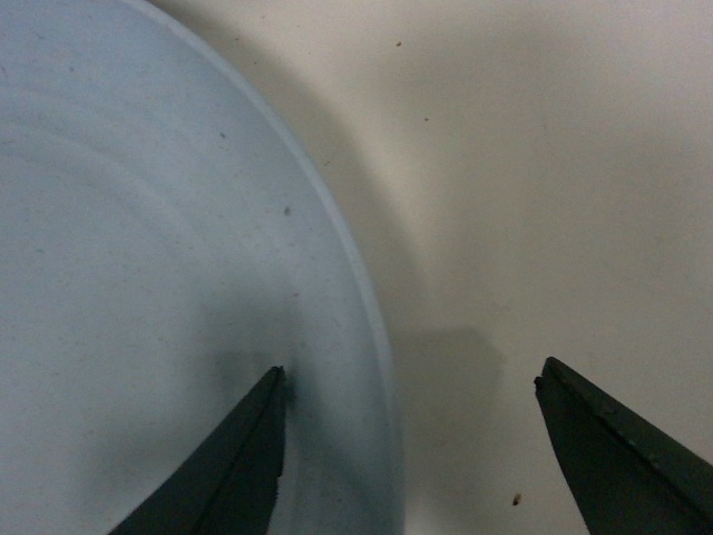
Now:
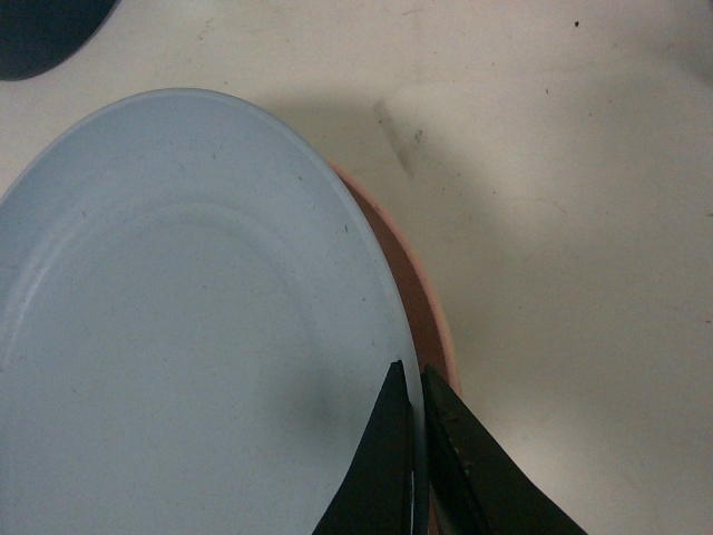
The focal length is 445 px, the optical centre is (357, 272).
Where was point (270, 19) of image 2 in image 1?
out of view
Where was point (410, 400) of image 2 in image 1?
on the gripper
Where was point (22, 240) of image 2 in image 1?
out of view
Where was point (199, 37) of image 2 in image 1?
out of view
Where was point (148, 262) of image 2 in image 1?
out of view
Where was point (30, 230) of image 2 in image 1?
out of view
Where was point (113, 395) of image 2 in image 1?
out of view
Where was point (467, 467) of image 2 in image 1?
on the gripper
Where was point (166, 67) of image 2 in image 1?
out of view
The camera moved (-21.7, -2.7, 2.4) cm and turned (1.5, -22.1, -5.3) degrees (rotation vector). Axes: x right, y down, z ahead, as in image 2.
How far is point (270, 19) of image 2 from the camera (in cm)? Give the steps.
Match in image 1: out of view, so can't triangulate
Estimated depth ≈ 23.1 cm
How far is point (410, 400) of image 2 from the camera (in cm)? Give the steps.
Match in image 1: it moves with the camera, so can't triangulate
Estimated depth ≈ 8.6 cm
